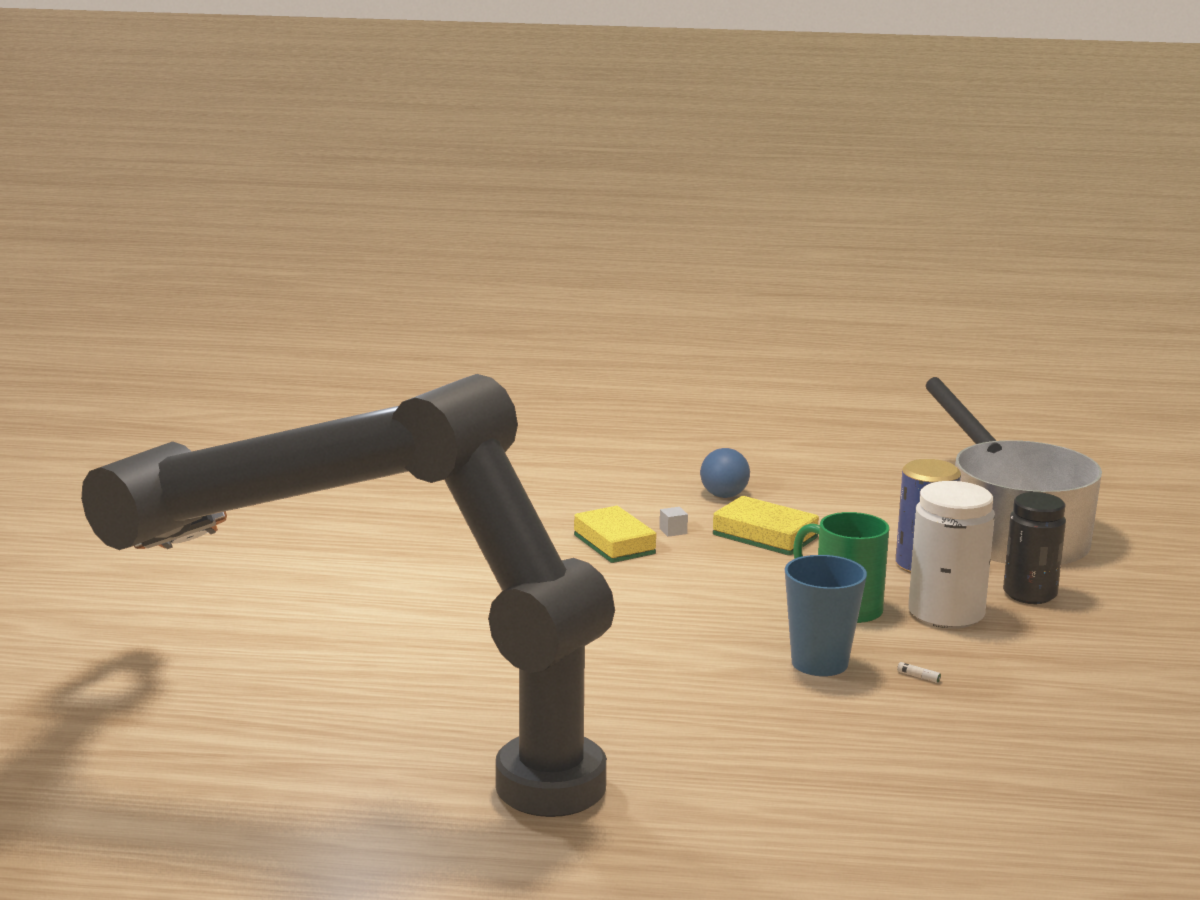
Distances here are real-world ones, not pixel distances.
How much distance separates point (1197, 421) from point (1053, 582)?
71.0 centimetres

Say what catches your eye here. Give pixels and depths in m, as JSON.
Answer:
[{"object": "ball", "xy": [725, 472], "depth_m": 2.305}, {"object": "jar", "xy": [1034, 548], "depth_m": 2.031}]

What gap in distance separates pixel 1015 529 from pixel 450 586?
631 millimetres

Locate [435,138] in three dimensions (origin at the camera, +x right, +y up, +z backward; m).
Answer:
(-0.399, 0.755, -4.487)

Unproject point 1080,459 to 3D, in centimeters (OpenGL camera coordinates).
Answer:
(58.1, -1.1, -223.9)

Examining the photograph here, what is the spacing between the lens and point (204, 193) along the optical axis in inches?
153.43

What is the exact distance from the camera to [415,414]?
158.8 cm

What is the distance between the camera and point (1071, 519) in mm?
2143

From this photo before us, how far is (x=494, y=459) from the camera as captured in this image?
159.9 cm

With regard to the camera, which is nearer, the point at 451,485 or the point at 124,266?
the point at 451,485

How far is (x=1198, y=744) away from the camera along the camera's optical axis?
5.812ft

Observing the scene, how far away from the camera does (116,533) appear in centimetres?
163.0

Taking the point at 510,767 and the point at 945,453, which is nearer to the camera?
the point at 510,767

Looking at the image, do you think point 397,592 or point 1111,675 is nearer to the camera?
point 1111,675

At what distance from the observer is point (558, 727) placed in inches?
63.89

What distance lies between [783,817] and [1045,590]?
1.818 ft

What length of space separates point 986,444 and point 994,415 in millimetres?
395

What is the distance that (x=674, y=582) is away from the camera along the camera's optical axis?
2.10 meters
